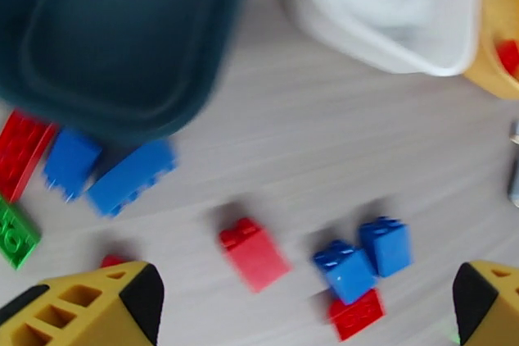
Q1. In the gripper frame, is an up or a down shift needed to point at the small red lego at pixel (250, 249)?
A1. down

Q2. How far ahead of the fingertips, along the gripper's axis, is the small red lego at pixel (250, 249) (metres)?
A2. 0.093

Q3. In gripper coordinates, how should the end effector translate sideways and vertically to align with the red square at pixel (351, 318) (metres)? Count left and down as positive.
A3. [-0.045, 0.176]

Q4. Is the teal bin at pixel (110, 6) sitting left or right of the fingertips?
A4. left

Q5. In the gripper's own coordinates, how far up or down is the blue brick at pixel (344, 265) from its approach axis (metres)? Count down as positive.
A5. 0.116

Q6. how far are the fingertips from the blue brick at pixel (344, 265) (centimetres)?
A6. 16.2

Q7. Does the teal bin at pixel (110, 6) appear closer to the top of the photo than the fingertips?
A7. yes

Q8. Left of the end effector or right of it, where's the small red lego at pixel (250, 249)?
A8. left

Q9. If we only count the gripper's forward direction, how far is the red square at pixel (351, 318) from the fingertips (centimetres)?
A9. 9.3

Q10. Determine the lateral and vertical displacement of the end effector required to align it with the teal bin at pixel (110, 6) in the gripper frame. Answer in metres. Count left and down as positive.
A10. [0.135, -0.065]

